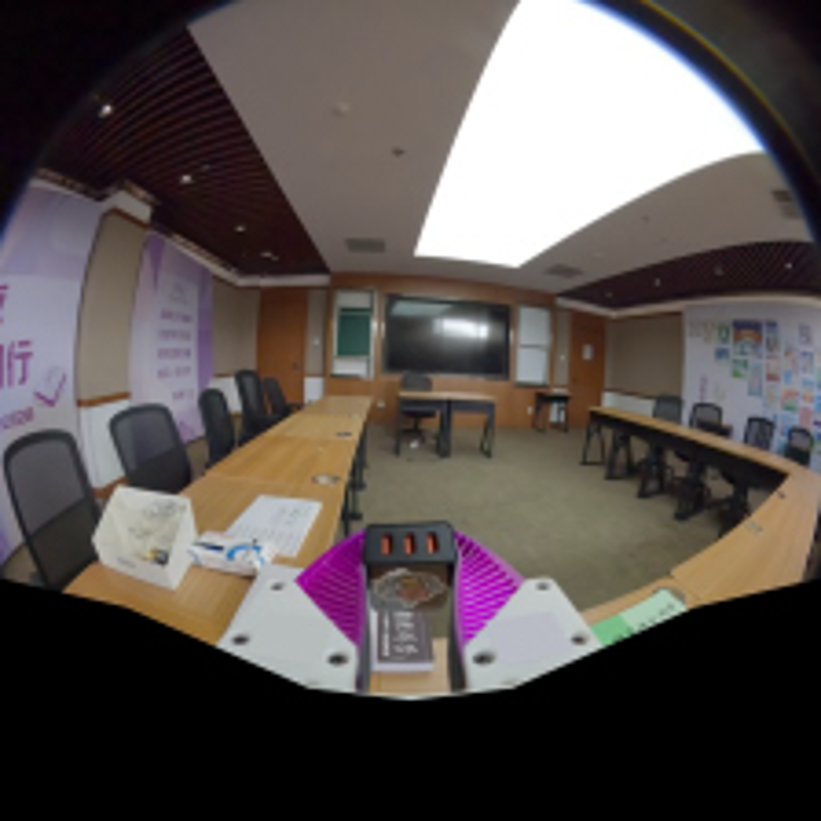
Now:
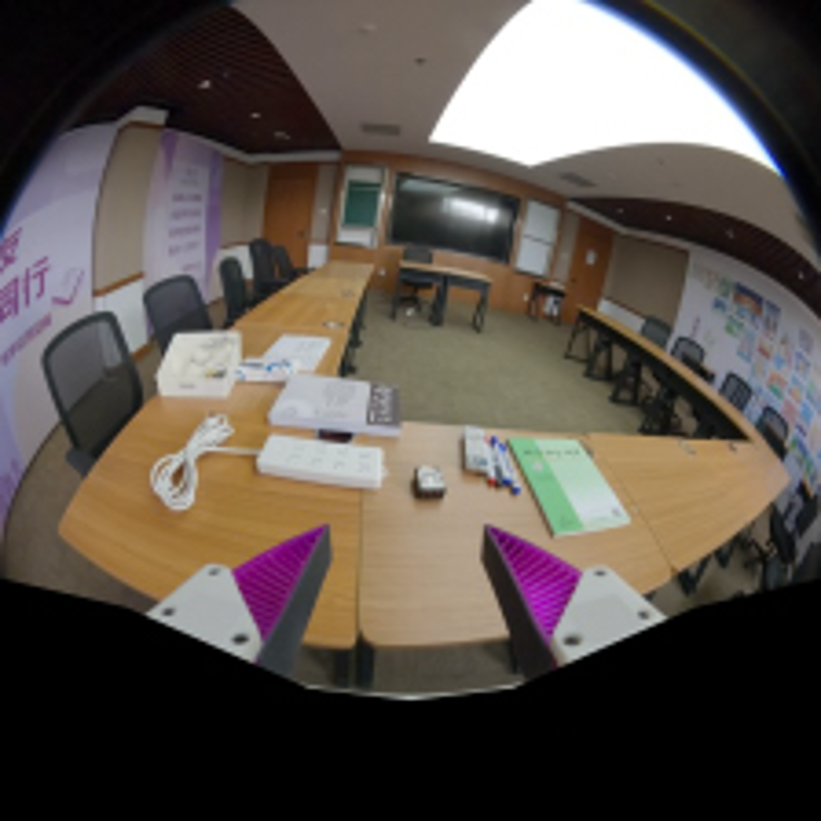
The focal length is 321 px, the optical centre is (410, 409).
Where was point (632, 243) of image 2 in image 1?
[625, 325]
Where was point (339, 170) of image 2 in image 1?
[328, 296]
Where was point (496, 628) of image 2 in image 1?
out of view
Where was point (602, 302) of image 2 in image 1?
[606, 395]
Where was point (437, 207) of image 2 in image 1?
[430, 329]
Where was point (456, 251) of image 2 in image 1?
[453, 373]
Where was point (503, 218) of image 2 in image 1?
[496, 331]
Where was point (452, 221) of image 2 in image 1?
[446, 343]
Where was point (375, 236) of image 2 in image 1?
[371, 365]
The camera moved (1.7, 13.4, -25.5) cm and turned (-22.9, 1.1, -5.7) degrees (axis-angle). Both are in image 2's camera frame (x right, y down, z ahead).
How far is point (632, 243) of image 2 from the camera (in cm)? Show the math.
In image 1: (625, 325)
Lens distortion: too large to triangulate
Depth ≈ 489.4 cm
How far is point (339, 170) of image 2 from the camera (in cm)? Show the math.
In image 1: (328, 296)
Lens distortion: too large to triangulate
Depth ≈ 436.6 cm
